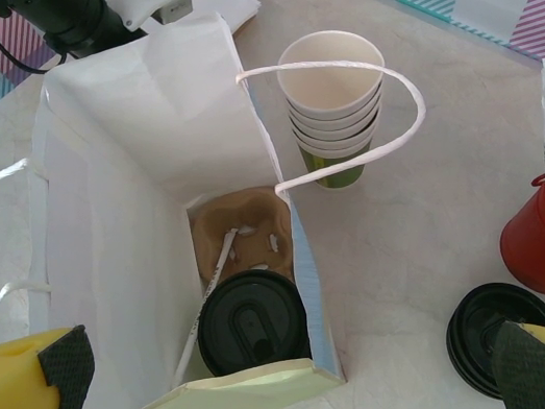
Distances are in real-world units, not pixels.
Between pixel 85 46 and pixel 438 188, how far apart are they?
385mm

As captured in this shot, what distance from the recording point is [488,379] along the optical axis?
348 millimetres

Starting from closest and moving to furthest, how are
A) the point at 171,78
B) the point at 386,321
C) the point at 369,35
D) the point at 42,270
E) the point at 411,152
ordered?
1. the point at 42,270
2. the point at 171,78
3. the point at 386,321
4. the point at 411,152
5. the point at 369,35

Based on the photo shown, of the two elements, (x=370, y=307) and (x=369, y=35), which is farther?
(x=369, y=35)

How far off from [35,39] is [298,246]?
0.709 meters

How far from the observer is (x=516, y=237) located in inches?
14.94

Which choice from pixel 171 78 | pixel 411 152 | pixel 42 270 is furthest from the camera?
pixel 411 152

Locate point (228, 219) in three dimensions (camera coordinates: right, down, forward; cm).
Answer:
(-4.8, 1.6, 45.6)

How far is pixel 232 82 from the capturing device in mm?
297

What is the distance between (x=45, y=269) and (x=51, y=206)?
0.038 metres

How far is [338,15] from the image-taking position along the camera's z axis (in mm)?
597

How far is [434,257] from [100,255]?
326 millimetres

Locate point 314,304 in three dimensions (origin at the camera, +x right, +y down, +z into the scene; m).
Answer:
(0.018, 0.043, 0.177)

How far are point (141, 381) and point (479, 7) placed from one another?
1.913 feet

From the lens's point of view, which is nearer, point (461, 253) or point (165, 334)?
point (165, 334)

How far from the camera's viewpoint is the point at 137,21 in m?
0.378

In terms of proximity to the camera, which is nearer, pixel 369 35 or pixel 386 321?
pixel 386 321

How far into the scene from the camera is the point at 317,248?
0.453 meters

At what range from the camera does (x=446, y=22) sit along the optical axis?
57.2cm

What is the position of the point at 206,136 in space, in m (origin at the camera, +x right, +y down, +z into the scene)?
(-0.054, -0.057, 0.340)

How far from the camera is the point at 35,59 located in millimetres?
705

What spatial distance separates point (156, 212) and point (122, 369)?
0.155 m

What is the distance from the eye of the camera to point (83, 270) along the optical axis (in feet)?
0.771
